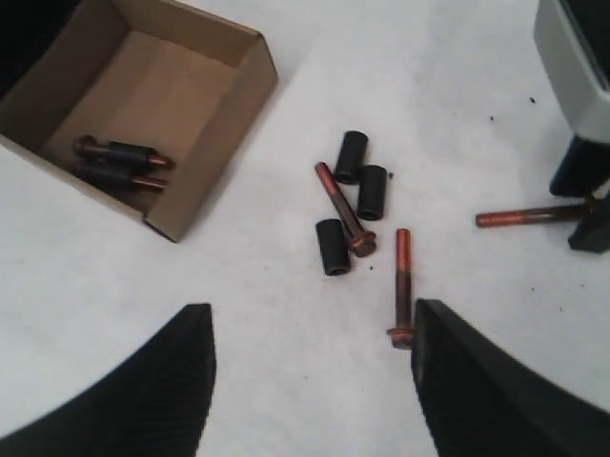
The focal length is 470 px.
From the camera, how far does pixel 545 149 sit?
1.012 ft

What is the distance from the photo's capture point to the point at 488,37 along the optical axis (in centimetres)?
34.3

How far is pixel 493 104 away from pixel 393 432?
8.71 inches

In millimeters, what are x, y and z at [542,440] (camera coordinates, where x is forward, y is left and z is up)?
(62, -31, -31)

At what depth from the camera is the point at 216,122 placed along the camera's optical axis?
1.000 ft

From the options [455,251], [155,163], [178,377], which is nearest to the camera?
[178,377]

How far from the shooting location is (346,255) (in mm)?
295

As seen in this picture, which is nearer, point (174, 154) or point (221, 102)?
point (221, 102)

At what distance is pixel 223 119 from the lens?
0.310 metres

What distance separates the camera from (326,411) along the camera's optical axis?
0.277 metres

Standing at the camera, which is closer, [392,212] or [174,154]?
[392,212]

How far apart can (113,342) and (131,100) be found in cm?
18.3

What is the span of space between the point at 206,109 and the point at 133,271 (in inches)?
5.13

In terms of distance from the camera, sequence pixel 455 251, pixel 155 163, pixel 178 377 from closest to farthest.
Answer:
pixel 178 377, pixel 455 251, pixel 155 163

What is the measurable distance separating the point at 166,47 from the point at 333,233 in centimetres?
21.2

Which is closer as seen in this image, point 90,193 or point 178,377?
point 178,377

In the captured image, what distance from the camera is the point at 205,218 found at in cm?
33.0

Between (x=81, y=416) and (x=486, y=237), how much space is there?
269 millimetres

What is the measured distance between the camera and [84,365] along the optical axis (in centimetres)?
30.8

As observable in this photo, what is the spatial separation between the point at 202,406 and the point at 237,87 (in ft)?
0.813

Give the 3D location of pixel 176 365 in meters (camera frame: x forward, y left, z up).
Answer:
(0.089, 0.024, -0.029)

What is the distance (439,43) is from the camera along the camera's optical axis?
348 mm

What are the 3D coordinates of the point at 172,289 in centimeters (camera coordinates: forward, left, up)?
(31.6, 8.9, -5.5)
